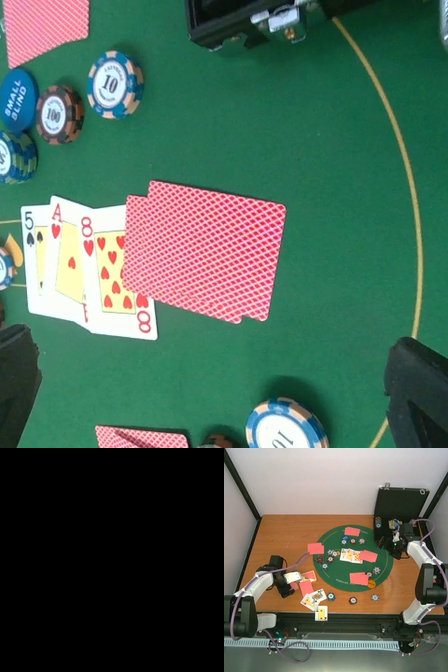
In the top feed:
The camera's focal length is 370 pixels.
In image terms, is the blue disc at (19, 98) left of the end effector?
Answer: Yes
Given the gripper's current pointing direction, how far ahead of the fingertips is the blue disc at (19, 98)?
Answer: 222mm
